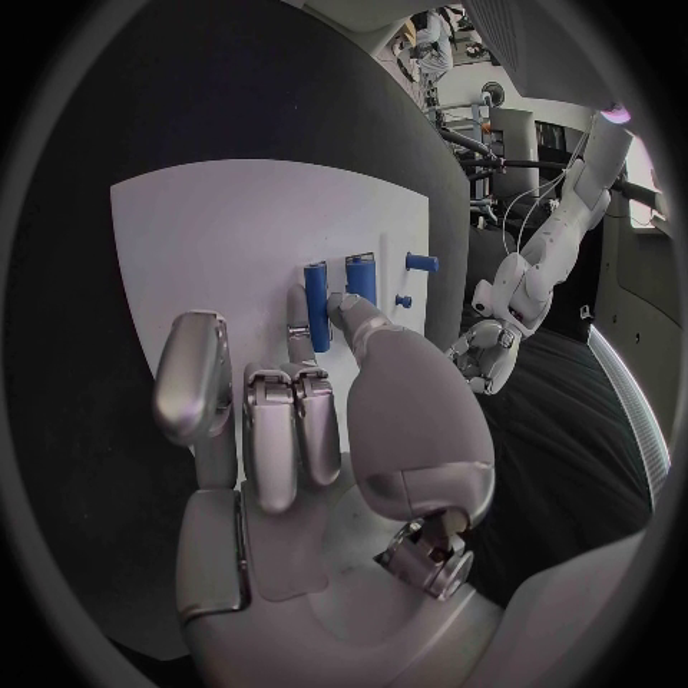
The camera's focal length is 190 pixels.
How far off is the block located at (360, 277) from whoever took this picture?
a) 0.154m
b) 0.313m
a

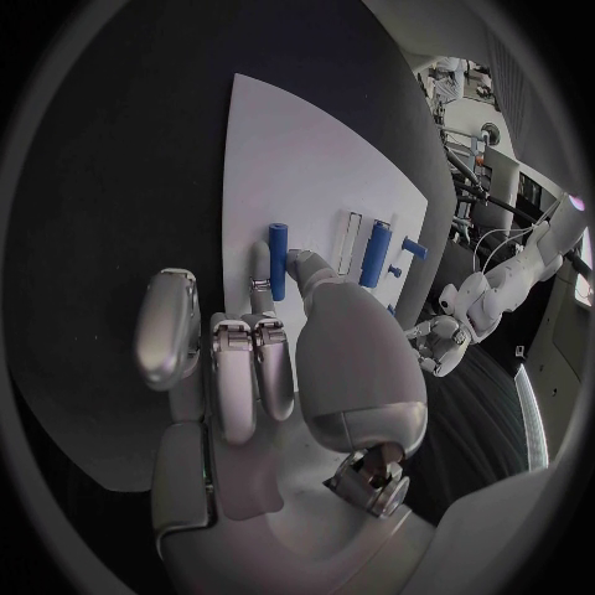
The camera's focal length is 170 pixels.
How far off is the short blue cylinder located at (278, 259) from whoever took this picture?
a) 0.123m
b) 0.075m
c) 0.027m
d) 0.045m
a

